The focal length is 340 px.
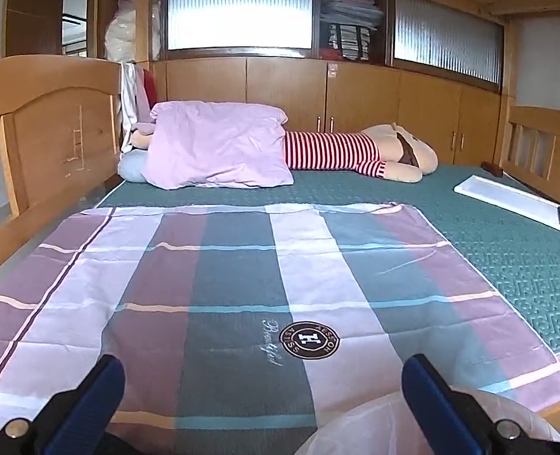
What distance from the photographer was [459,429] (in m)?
0.068

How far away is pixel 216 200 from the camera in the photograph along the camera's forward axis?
960 millimetres

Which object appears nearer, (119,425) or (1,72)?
(119,425)

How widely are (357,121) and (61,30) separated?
8.893 ft

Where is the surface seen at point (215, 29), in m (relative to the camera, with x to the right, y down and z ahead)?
(-0.300, -0.994, 1.471)

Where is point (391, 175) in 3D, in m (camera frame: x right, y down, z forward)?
(0.429, -0.206, 1.254)

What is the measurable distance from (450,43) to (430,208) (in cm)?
118.3

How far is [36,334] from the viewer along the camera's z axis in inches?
15.64

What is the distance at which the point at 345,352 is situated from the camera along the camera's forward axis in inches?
16.64

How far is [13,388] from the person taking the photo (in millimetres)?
299

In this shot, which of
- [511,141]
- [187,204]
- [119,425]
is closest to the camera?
[119,425]

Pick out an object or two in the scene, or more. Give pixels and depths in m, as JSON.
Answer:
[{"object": "striped plush toy", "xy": [354, 150], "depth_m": 1.305}, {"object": "pink pillow", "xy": [215, 144], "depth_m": 1.110}, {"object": "plaid sheet", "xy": [220, 294], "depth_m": 0.533}, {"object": "white tray", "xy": [515, 200], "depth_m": 1.165}, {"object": "green mattress", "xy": [526, 250], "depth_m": 0.749}]

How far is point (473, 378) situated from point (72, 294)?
2.091 ft

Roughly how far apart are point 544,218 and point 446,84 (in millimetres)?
906

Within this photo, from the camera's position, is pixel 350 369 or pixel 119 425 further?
pixel 350 369

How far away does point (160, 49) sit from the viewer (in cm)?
145.8

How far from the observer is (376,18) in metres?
1.585

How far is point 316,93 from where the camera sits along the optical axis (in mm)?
1555
